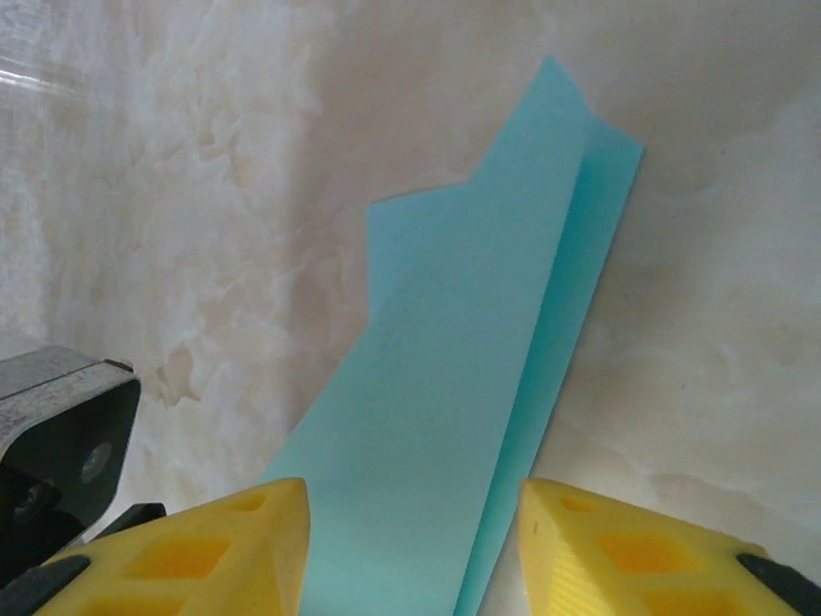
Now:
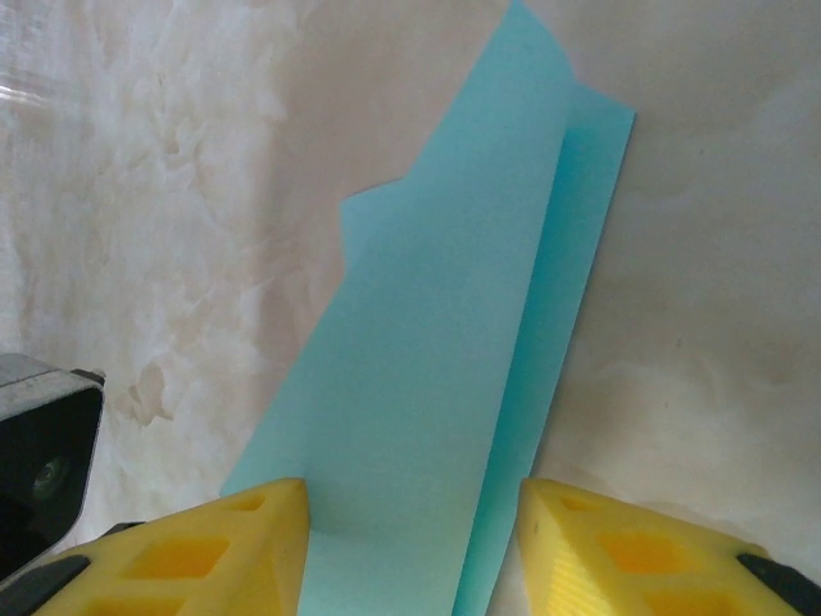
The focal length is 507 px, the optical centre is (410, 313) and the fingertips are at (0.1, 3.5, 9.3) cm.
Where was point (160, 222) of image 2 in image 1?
[194, 210]
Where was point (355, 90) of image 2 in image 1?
[393, 87]
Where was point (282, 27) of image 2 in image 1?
[321, 27]
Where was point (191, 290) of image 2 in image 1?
[223, 275]
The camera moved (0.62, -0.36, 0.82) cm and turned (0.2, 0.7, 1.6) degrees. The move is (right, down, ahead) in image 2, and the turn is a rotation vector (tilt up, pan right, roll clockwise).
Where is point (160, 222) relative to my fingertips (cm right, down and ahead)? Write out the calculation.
Match in image 1: (194, 210)
Lens distortion: small
With the camera's turn undone = (194, 210) rotated by (-0.2, -0.7, -1.6) degrees = (184, 217)
Disparity in x = 184 - 160 = 24 px
Pixels from centre = 184 - 410 = -226 px
Depth = (focal length * move right - pixels from centre * move ahead) / disparity = (507 * 0.62 - (-226) * 0.82) / 24 = (314.34 - (-185.32)) / 24 = 499.66 / 24 = 20.8 cm
Right of the camera ≈ -10.4 cm
Down from the camera ≈ -3.8 cm
From the fingertips = (right, down, depth) - fingertips = (-10.4, -3.8, 20.8) - (0.1, 3.5, 9.3) = (-10.5, -7.3, 11.5) cm
Between the fingers? no
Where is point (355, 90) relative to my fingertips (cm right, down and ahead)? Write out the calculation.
Match in image 1: (393, 87)
Lens distortion: small
With the camera's turn undone = (393, 87) rotated by (-0.2, -0.7, -1.6) degrees = (381, 90)
Disparity in x = 381 - 355 = 26 px
Pixels from centre = 381 - 410 = -29 px
Depth = (focal length * move right - pixels from centre * move ahead) / disparity = (507 * 0.62 - (-29) * 0.82) / 26 = (314.34 - (-23.78)) / 26 = 338.12 / 26 = 13.0 cm
Right of the camera = (x - centre x) * depth / focal length = (355 - 410) * 13.0 / 507 = -1.4 cm
Down from the camera = (y - centre y) * depth / focal length = (90 - 313) * 13.0 / 507 = -5.7 cm
From the fingertips = (right, down, depth) - fingertips = (-1.4, -5.7, 13.0) - (0.1, 3.5, 9.3) = (-1.5, -9.2, 3.7) cm
Between the fingers? no
